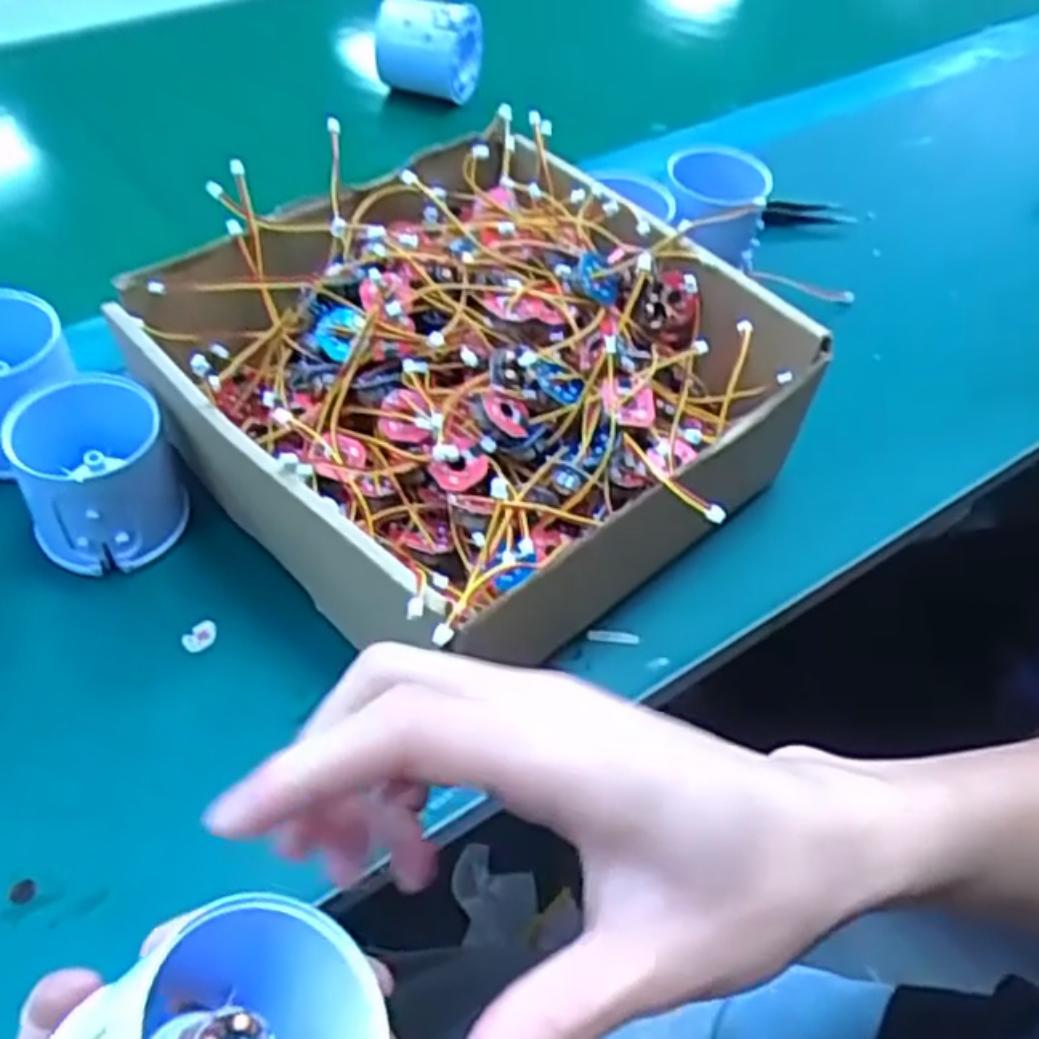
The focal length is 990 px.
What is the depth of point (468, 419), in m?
0.350
